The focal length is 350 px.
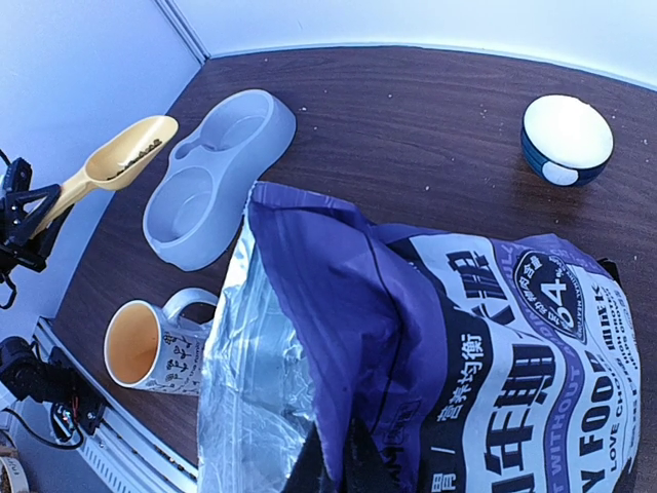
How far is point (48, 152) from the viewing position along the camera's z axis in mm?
497

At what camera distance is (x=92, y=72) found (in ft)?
1.75

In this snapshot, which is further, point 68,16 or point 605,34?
point 68,16

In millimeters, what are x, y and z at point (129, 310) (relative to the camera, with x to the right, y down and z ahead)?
(-211, 69, 314)

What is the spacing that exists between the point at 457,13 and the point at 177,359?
622mm

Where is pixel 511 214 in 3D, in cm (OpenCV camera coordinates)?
(20.1, -3.4, 35.7)

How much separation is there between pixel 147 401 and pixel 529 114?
596 millimetres

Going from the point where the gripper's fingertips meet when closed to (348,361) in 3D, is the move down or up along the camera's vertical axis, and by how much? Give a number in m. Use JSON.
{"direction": "up", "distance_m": 0.021}

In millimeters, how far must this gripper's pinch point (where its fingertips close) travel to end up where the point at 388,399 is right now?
24

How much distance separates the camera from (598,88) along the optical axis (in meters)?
0.39

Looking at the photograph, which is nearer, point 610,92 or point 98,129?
point 610,92

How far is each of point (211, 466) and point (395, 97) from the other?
1.642 feet

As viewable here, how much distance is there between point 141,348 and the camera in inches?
13.24

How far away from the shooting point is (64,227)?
54.5cm

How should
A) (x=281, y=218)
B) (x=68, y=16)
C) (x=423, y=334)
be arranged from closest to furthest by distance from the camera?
1. (x=423, y=334)
2. (x=281, y=218)
3. (x=68, y=16)

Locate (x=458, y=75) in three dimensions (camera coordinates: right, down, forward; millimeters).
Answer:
(192, -260, 470)

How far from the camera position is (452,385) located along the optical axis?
11.6 centimetres

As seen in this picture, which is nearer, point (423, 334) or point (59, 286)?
point (423, 334)

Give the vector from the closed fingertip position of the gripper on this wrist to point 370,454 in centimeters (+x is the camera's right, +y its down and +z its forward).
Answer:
(0.7, -0.7, -2.3)

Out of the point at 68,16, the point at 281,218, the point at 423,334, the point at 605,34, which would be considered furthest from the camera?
the point at 68,16

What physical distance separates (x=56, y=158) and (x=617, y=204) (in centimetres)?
90.7

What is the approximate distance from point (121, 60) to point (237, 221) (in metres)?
0.50

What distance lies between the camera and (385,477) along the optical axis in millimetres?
61

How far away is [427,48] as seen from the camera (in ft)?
1.70

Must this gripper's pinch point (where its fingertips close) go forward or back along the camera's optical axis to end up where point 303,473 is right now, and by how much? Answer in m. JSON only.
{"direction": "back", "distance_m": 0.030}

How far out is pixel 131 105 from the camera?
2.100 ft

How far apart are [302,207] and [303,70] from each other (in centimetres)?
53.0
